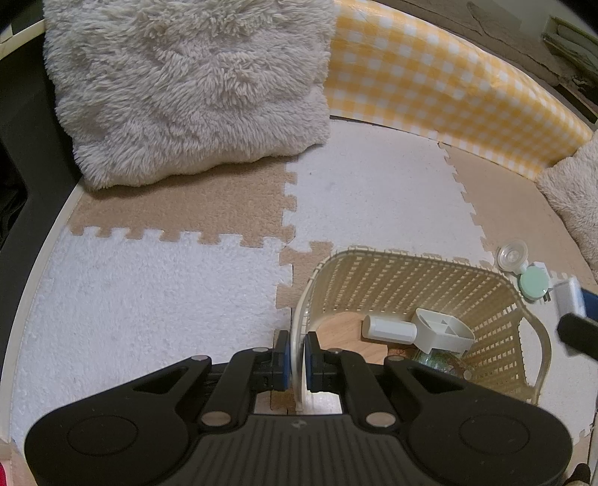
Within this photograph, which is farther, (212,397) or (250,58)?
(250,58)

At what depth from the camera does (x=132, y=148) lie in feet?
0.819

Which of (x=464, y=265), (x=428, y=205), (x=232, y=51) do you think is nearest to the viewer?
(x=464, y=265)

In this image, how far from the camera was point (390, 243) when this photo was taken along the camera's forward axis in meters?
0.317

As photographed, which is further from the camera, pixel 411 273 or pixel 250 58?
pixel 250 58

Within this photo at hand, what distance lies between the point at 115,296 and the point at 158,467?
25.5 cm

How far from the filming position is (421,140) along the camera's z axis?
45.4 cm

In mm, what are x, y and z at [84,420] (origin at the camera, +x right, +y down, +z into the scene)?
(-54, 38, 47)

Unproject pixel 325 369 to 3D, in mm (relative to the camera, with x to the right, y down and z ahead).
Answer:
(10, 37, 100)

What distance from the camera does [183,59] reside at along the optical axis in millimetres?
197

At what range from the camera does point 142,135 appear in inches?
9.59

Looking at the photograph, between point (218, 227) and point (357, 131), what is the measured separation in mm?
302

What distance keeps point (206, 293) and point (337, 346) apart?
132 mm

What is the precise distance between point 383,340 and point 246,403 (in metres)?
0.179

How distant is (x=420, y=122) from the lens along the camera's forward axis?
0.439 meters

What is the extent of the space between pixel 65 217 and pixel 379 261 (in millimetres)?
392

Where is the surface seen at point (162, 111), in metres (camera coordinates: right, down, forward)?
(-0.141, -0.166, 0.230)

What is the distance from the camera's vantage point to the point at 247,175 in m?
0.344

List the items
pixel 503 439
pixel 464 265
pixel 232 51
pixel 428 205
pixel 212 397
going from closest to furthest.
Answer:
pixel 503 439 < pixel 212 397 < pixel 464 265 < pixel 232 51 < pixel 428 205

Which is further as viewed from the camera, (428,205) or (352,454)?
(428,205)

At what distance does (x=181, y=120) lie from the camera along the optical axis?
24.3 centimetres

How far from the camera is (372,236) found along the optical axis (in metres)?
0.318

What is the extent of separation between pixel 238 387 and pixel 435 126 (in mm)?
557
